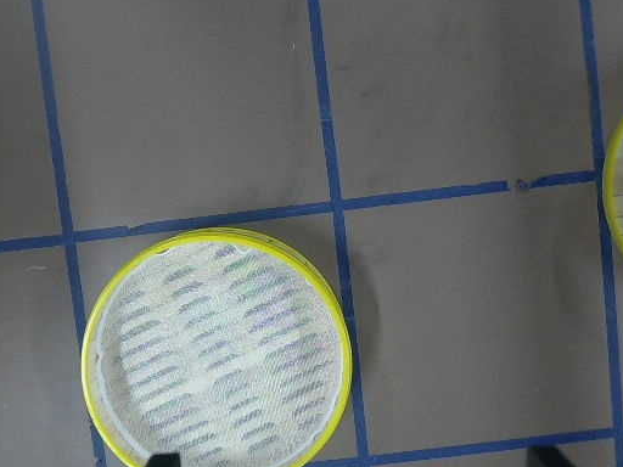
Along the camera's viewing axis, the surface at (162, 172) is 50.7 centimetres out.
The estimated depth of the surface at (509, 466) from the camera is 51.8 centimetres.
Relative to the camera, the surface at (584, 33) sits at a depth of 50.1 centimetres.
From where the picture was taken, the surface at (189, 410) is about 48.9 centimetres away.
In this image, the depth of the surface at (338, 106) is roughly 50.4 centimetres.
